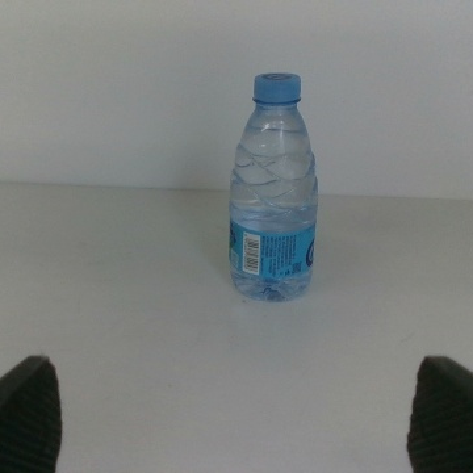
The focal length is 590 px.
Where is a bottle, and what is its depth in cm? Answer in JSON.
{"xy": [273, 205], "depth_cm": 41.5}
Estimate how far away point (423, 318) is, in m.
0.43
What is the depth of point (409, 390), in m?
0.36
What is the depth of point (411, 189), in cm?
62.9
